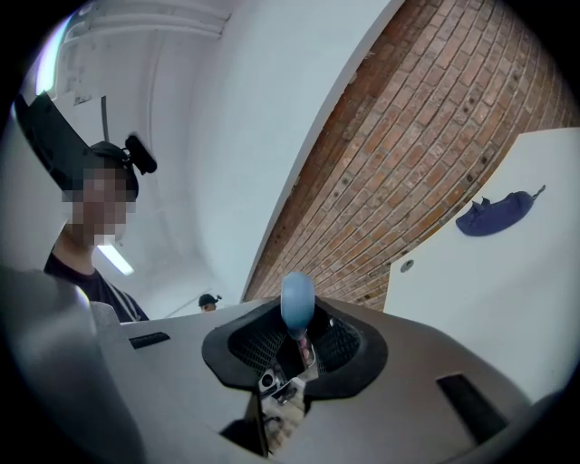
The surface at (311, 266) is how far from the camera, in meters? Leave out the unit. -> 1.000
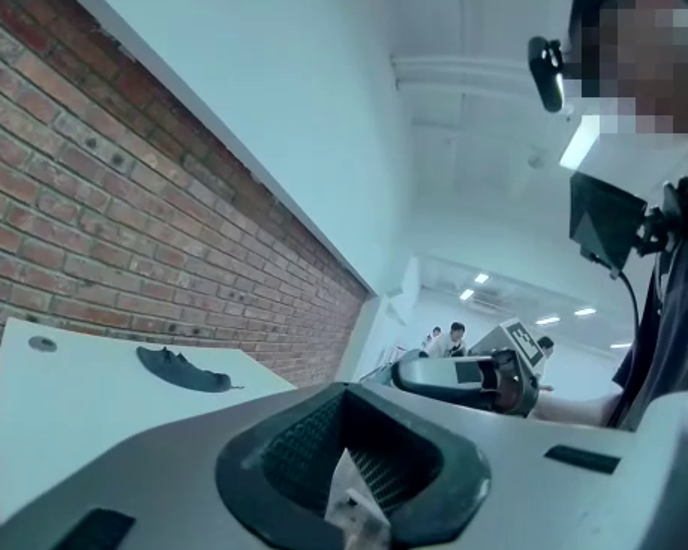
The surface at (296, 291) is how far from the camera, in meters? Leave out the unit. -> 1.334
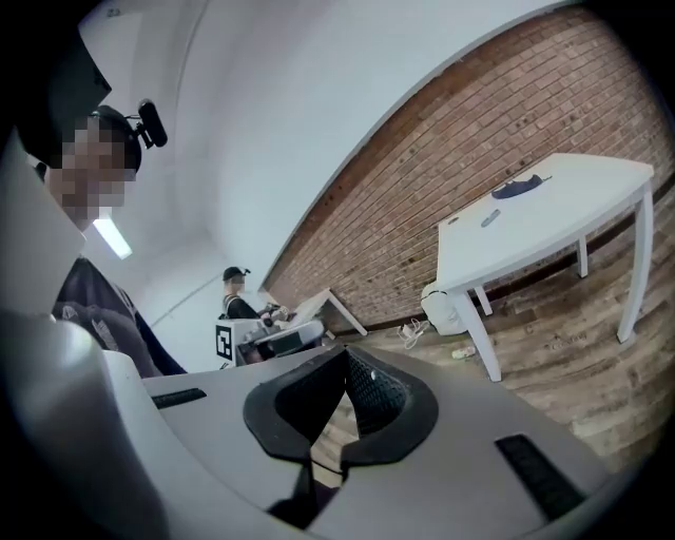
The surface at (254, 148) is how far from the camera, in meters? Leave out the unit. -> 1.083
